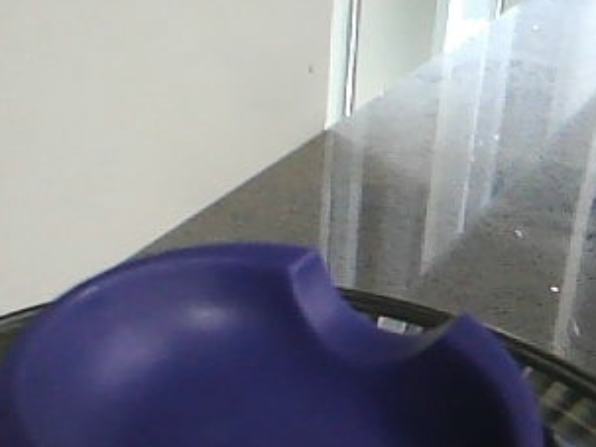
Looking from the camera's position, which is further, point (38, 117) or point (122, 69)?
point (122, 69)

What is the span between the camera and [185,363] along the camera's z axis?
0.12 metres

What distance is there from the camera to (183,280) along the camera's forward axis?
122 millimetres

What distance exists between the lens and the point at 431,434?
0.369ft

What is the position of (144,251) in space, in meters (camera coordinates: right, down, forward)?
(-0.100, 0.018, 0.630)

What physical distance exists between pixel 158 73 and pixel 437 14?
108.2 centimetres

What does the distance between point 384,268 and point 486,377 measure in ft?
1.71

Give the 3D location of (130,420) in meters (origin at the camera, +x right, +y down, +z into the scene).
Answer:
(-0.019, 0.022, 0.111)

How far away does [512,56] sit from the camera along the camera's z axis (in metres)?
1.01

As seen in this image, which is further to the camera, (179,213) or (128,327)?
(179,213)

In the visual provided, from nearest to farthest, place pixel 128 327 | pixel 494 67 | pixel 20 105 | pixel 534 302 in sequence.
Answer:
pixel 128 327
pixel 20 105
pixel 534 302
pixel 494 67

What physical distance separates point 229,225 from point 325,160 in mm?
137

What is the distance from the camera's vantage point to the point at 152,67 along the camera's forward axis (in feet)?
1.92

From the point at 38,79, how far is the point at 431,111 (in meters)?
0.45

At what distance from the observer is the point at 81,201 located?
0.56 metres

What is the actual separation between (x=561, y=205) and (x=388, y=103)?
0.22 metres

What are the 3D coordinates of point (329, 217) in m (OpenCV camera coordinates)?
(0.022, -0.004, 0.690)

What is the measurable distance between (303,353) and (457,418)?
2.1 centimetres

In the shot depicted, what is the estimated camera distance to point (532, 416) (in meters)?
0.11

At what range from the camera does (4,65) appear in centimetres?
48.0

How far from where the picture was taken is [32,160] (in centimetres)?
51.6

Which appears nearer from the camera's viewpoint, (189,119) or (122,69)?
(122,69)

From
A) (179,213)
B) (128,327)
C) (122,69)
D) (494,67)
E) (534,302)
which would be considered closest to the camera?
(128,327)
